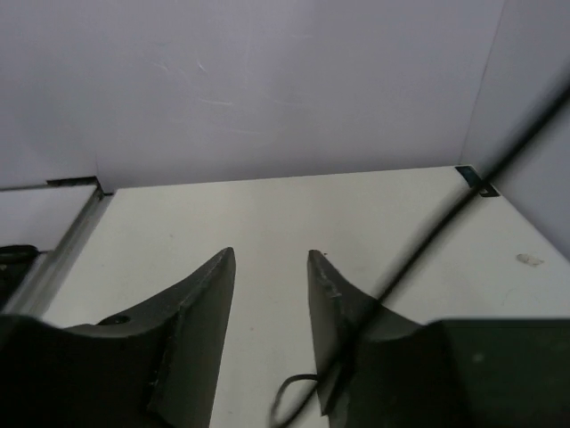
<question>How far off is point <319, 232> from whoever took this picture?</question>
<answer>approx. 546 mm</answer>
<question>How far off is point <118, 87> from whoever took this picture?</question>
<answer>approx. 594 mm</answer>
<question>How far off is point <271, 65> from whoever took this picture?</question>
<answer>approx. 590 mm</answer>
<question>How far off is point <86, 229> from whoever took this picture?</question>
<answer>approx. 592 mm</answer>
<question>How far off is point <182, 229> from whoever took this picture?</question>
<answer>approx. 569 mm</answer>
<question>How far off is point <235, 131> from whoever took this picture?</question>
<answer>approx. 655 mm</answer>
